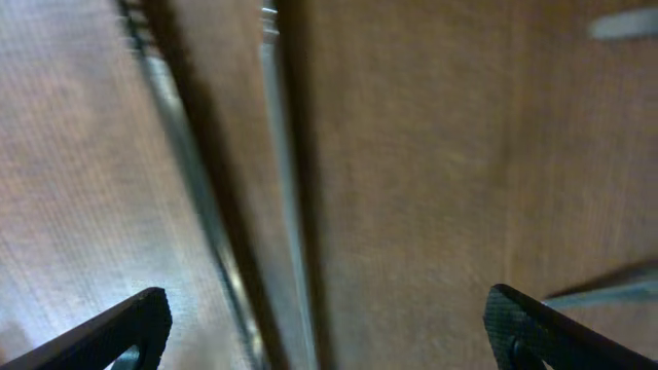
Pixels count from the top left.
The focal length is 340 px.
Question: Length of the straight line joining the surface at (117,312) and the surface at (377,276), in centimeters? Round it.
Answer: 9 cm.

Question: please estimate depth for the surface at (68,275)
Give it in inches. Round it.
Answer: 5 in.

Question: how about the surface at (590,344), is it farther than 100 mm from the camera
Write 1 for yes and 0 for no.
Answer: 0

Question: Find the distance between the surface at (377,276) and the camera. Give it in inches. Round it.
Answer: 5 in.

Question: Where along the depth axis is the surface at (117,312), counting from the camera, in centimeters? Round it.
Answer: 8 cm.

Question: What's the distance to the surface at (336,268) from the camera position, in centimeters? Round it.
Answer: 13 cm.

